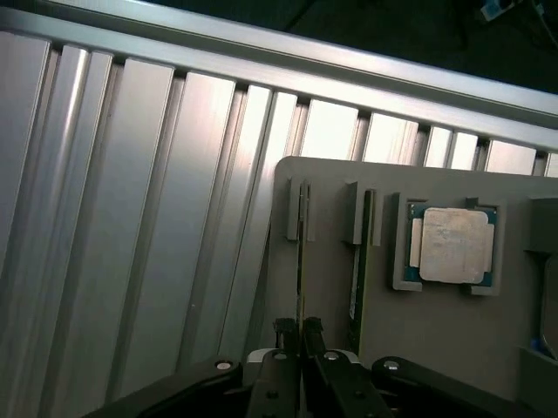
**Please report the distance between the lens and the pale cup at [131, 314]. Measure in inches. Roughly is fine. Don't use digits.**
not in this picture

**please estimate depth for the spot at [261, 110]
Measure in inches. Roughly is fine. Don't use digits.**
nine inches

